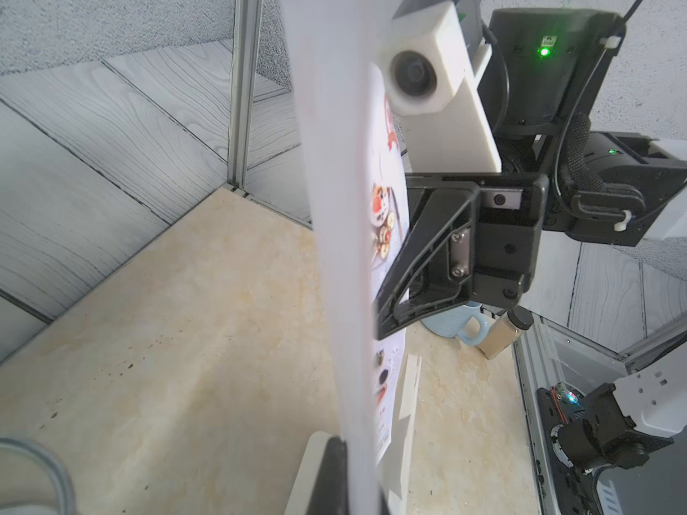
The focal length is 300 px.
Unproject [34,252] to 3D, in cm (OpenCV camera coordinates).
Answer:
(-34.6, -0.5, 33.0)

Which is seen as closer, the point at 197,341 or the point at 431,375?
the point at 197,341

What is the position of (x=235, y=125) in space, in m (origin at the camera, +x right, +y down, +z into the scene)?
(-0.219, -0.247, 0.622)

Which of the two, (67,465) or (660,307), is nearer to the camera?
(67,465)

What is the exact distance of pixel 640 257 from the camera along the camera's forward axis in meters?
0.604

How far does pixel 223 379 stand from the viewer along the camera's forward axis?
0.387 meters

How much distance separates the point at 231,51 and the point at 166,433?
0.569 metres

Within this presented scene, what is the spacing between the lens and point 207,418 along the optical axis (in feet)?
1.149

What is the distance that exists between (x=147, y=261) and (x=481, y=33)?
0.506 m

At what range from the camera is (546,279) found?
67.6 cm

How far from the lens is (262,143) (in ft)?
2.148

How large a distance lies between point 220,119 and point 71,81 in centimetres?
28.7

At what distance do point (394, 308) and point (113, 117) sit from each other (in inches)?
16.79

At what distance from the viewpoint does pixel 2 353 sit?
32.5cm

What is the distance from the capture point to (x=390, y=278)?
13.1cm

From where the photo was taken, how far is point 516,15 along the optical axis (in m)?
0.168

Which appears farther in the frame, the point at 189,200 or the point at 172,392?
the point at 189,200

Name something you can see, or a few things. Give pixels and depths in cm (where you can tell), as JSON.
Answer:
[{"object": "tan bottle", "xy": [502, 332], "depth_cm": 54.0}, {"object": "blue mug", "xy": [456, 324]}]
